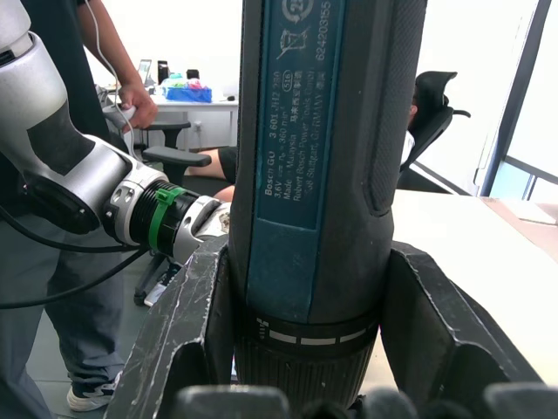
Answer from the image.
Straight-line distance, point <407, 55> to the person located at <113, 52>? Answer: Somewhere around 852 millimetres.
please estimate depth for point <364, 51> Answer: 57 millimetres, roughly.
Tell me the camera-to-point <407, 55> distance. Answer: It's about 60 millimetres away.
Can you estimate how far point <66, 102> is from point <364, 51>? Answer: 257 millimetres or so.
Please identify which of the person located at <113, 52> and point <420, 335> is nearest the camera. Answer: Looks like point <420, 335>.
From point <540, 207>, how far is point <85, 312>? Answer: Looks like 983 millimetres.
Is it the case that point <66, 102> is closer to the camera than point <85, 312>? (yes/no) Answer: yes
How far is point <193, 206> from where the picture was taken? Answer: I'd say 249 millimetres.
